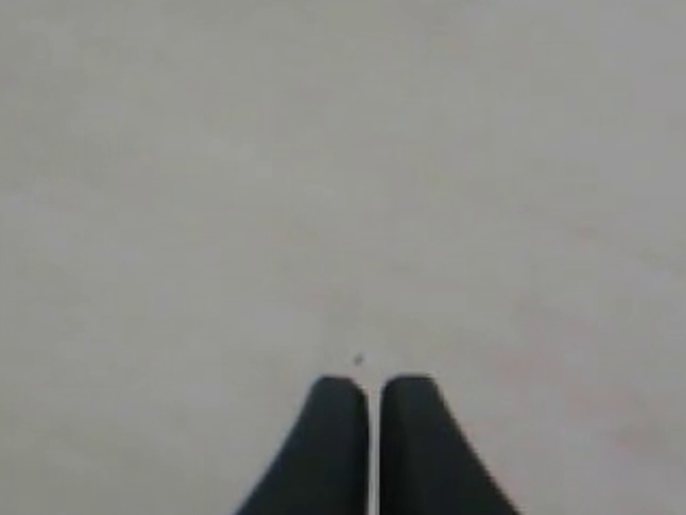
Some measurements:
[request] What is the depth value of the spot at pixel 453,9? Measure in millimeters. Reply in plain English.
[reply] Roughly 588 mm.
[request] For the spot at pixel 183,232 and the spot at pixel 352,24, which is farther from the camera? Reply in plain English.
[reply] My answer is the spot at pixel 352,24.
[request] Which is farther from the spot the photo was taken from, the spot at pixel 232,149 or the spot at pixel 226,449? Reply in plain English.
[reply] The spot at pixel 232,149, by depth.
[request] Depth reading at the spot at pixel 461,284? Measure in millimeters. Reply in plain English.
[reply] The depth is 474 mm.
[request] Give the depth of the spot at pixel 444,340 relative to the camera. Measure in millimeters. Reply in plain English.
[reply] Somewhere near 456 mm.
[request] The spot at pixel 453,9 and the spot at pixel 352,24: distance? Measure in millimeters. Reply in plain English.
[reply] The distance is about 59 mm.
